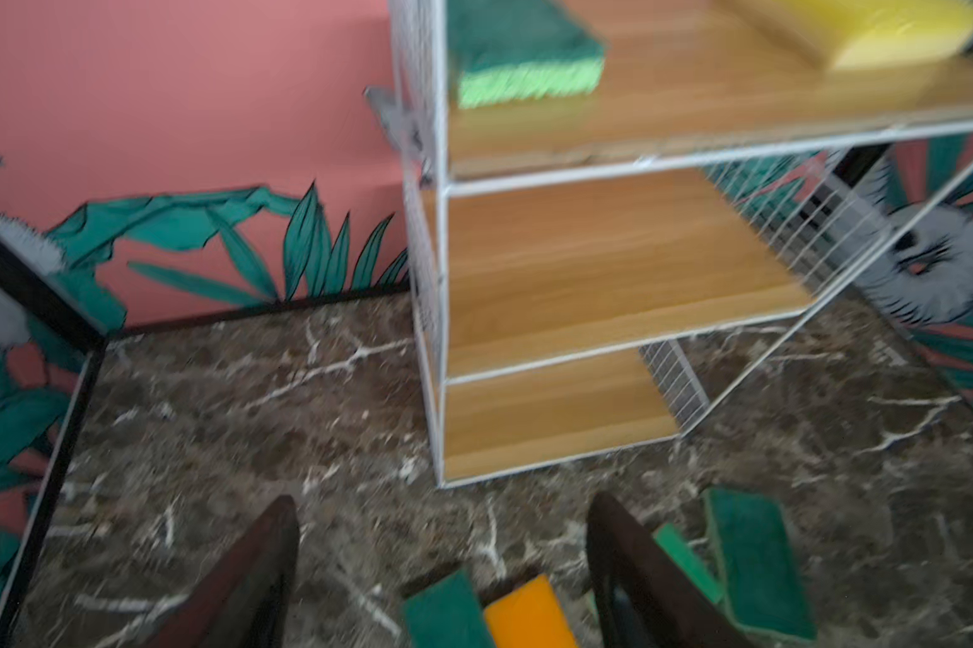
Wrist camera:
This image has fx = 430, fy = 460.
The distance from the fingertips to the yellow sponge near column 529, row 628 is 406 mm.
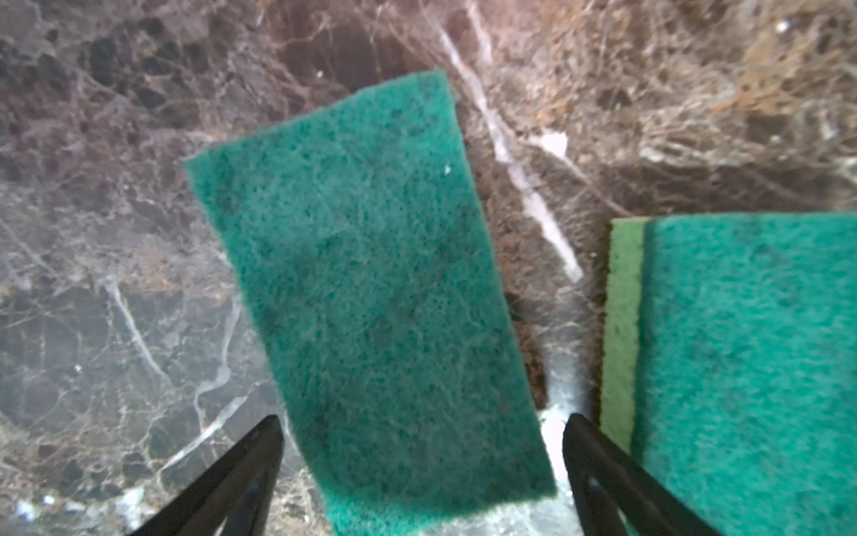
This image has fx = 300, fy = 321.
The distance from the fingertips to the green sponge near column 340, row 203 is 69 mm.
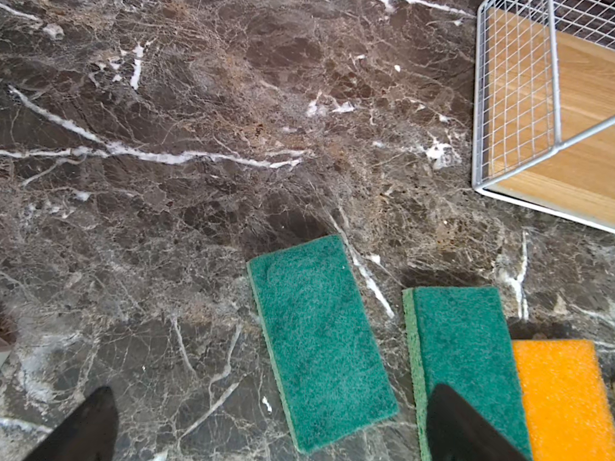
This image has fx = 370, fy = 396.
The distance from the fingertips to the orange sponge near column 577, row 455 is 288 mm.
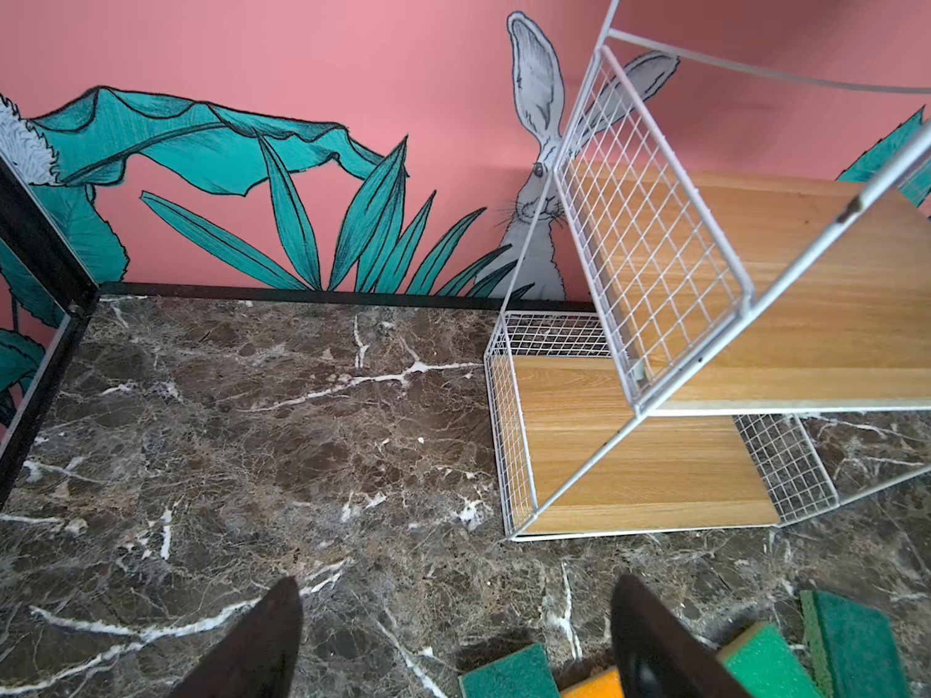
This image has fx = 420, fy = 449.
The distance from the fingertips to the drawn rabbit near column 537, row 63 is 412 mm.
